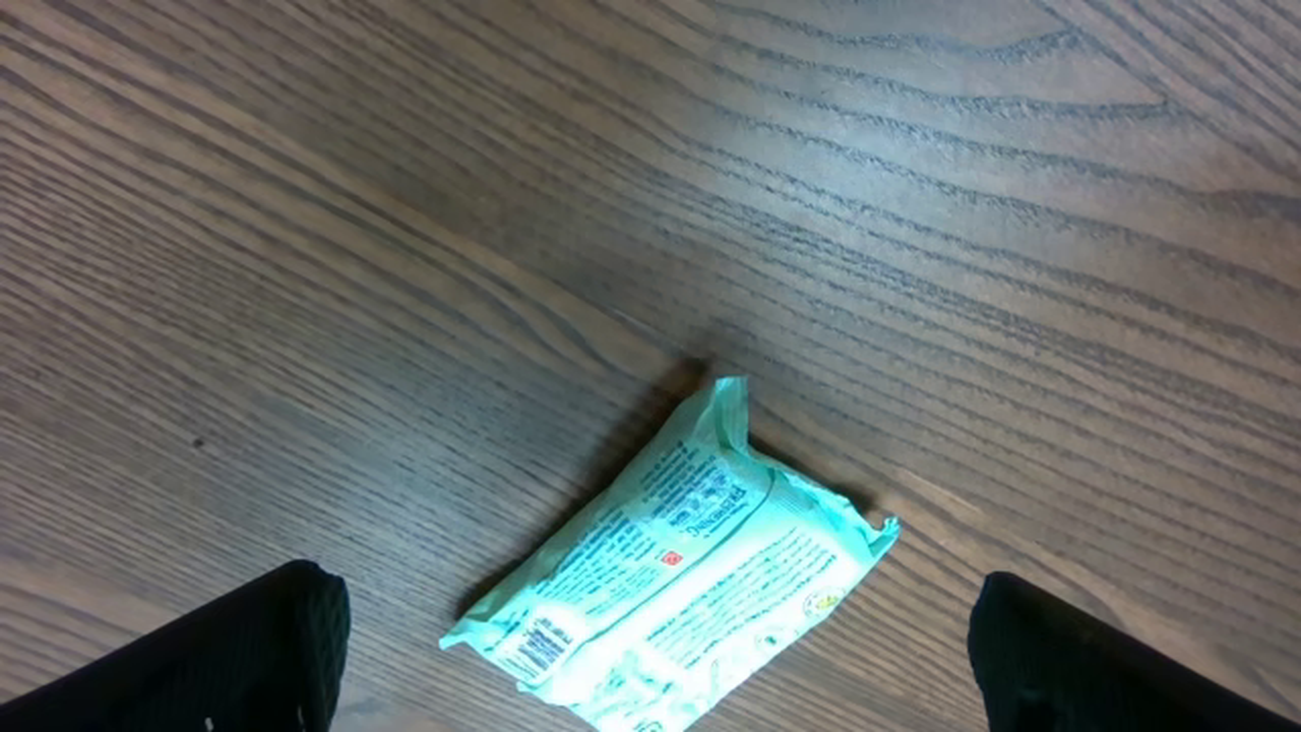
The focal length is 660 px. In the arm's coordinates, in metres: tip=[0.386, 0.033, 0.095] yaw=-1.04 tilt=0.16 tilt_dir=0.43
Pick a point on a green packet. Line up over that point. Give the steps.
Green packet: at (712, 558)
Going straight down, the gripper lands at: (644, 380)
Error right in the image ≈ 0.019 m
Error up in the image ≈ -0.041 m
Image right, in the arm's axes = (cos(yaw), sin(yaw)) = (cos(-1.04), sin(-1.04)) = (0.506, -0.862)
Image up, in the arm's axes = (-sin(yaw), cos(yaw)) = (0.862, 0.506)
Move = error right × image right + error up × image up = 0.019 × (0.506, -0.862) + (-0.041) × (0.862, 0.506) = (-0.026, -0.037) m
Goal = tip + move = (0.386, 0.033) + (-0.026, -0.037) = (0.360, -0.004) m
Distance to move = √((-0.026)² + (-0.037)²) = 0.045 m
Lined up before the move (within 0.02 m)? 0.045 ≥ 0.02, so no
